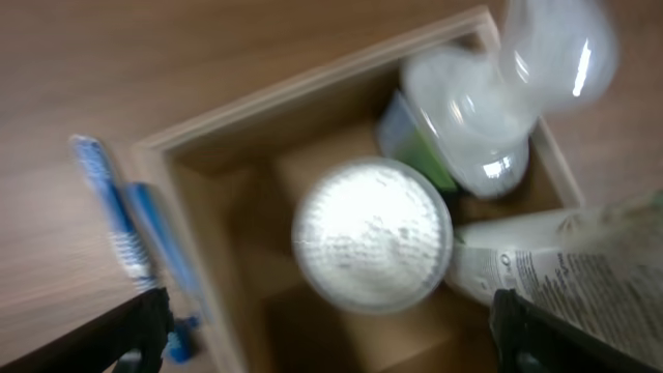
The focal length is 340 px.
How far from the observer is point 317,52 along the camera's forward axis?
271 mm

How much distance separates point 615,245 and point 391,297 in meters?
0.098

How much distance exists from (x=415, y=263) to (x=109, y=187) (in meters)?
0.228

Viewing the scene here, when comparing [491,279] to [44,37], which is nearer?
[491,279]

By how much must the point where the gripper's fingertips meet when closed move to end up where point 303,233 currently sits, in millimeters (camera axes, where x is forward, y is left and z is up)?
(79, 14, 10)

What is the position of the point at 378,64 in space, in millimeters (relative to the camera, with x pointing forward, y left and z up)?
(170, -23, 62)

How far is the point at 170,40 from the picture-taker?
26.7 cm

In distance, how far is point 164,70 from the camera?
0.264 metres

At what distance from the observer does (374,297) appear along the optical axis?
0.170m

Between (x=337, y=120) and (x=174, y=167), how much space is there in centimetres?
11.1

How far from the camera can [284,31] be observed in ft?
0.893

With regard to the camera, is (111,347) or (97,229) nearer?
(111,347)

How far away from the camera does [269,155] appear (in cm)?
25.2

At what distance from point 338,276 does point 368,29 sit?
0.205m

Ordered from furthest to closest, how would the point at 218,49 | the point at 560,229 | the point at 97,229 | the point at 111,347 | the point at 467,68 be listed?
the point at 218,49 > the point at 97,229 > the point at 467,68 > the point at 560,229 > the point at 111,347

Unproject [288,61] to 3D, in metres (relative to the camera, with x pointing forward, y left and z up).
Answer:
(0.269, 0.035, 0.101)

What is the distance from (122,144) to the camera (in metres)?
0.255

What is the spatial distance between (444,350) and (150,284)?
0.729ft

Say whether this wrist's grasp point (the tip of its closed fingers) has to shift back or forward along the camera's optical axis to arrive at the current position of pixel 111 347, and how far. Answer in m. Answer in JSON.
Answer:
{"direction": "back", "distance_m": 0.024}

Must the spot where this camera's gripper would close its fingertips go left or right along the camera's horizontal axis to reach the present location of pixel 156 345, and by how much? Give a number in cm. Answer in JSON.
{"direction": "left", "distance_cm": 4.6}

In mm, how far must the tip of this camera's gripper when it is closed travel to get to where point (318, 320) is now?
164

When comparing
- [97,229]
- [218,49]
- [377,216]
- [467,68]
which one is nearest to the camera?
[467,68]

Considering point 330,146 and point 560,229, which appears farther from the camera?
point 330,146

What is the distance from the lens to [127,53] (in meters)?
0.264

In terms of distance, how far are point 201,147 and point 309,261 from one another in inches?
3.26

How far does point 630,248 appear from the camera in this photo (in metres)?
0.092

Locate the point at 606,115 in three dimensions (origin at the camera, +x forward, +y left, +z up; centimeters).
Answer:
(27.7, -22.8, 6.0)
